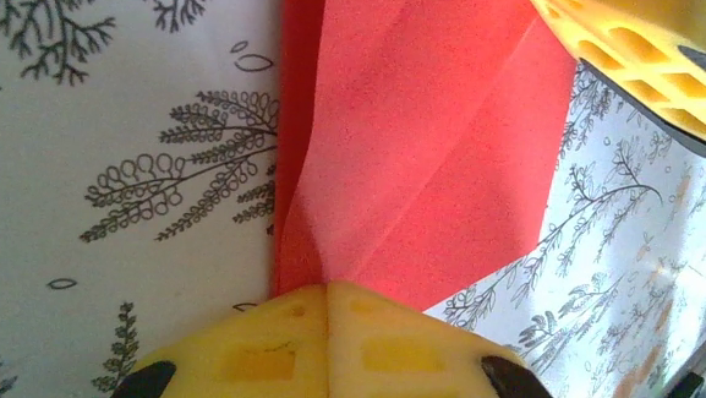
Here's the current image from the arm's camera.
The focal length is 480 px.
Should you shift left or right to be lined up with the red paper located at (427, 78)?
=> right
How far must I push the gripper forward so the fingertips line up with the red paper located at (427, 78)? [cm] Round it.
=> 2 cm
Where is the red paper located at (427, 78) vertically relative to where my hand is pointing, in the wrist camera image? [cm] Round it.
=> 4 cm up
